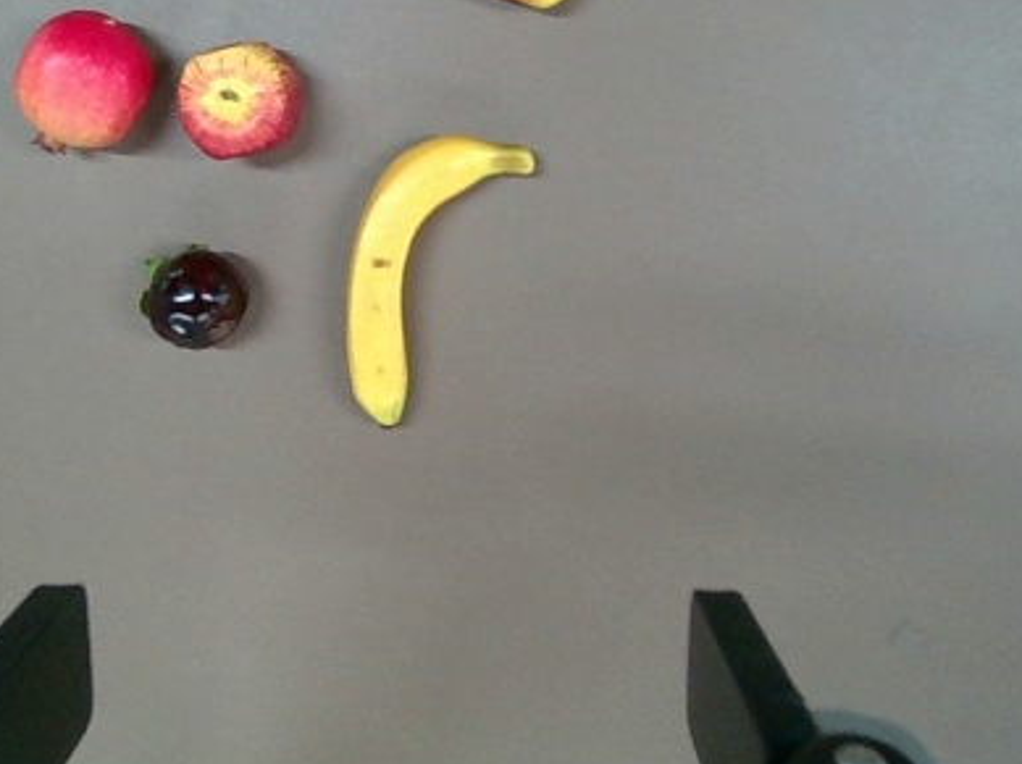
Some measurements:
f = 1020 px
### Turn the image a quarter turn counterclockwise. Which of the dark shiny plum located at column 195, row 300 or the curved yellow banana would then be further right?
The dark shiny plum.

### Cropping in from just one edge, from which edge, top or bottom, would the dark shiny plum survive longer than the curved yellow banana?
Top.

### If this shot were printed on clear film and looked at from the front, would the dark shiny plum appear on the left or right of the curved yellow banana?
Left.

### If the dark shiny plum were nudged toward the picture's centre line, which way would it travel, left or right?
Right.

